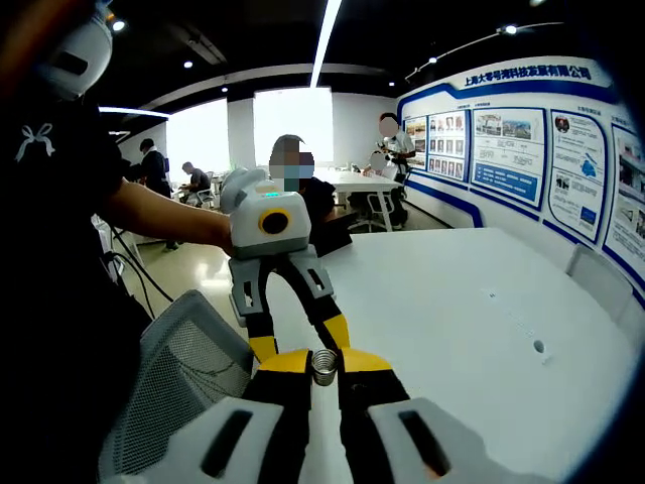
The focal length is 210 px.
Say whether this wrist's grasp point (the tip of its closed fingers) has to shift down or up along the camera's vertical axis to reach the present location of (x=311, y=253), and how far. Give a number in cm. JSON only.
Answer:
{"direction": "up", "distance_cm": 5.8}

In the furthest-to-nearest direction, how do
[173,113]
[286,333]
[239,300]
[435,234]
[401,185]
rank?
[173,113], [401,185], [435,234], [286,333], [239,300]

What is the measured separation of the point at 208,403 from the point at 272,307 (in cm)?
26.9

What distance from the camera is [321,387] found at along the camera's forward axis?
28.4 centimetres

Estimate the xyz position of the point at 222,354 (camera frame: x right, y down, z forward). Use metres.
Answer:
(-0.178, 0.179, 0.303)

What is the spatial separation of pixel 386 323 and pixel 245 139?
4616mm

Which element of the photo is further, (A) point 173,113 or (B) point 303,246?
(A) point 173,113

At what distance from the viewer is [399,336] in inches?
14.72

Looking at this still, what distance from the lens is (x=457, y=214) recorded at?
8.798 ft

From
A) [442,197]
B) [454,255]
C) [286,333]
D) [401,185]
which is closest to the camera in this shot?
[286,333]

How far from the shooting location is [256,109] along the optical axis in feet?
11.79

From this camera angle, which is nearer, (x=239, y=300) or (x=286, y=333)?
(x=239, y=300)

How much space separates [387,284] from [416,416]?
50.3 centimetres

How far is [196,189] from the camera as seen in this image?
10.547 feet

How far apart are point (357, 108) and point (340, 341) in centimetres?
479.6

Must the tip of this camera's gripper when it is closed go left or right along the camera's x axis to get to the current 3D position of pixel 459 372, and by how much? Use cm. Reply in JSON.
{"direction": "right", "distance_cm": 22.8}

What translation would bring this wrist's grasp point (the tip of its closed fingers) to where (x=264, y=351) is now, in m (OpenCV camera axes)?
(-0.053, 0.019, 0.026)

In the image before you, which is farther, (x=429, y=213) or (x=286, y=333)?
(x=429, y=213)

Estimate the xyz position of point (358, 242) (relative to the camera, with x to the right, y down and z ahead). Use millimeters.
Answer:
(117, -27, 776)

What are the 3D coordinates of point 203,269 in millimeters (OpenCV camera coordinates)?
(-1388, 224, 2112)

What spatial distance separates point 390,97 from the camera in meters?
3.67

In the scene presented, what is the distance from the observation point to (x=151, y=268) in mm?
2112

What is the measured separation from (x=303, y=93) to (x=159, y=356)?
4.79m

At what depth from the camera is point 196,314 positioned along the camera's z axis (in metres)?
0.28

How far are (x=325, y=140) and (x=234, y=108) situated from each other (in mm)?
2145

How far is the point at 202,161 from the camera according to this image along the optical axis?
3.90 m

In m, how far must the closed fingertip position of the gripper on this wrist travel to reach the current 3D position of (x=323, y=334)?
0.06
